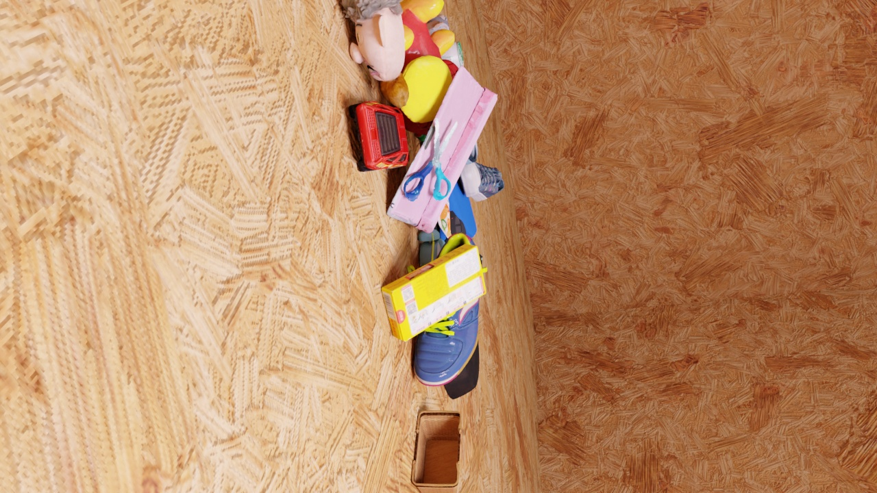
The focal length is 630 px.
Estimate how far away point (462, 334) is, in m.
0.884
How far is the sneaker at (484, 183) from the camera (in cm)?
131.9
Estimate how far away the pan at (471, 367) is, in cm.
116.6
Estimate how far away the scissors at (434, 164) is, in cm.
86.3
